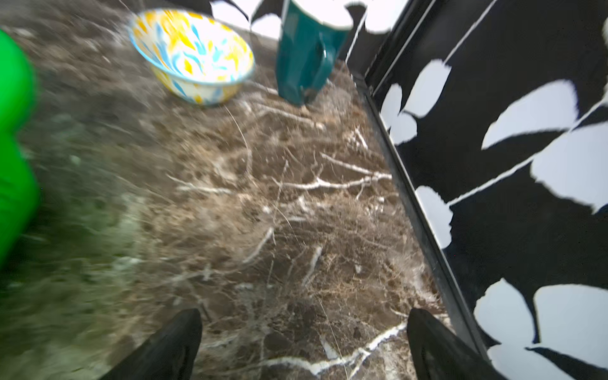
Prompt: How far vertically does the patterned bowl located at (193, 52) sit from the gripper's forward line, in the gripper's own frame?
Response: According to the wrist camera, the patterned bowl sits relative to the claw's center line at 118mm up.

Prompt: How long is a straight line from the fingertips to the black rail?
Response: Right now, the black rail is 314mm from the gripper tips.

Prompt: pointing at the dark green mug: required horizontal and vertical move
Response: In the wrist camera view, aligning the jaws with the dark green mug takes a move of 4mm to the right and 119mm up.

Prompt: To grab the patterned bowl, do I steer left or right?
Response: To reach the patterned bowl, the hand has to go left.

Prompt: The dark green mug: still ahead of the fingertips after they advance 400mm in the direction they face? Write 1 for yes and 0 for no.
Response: 0

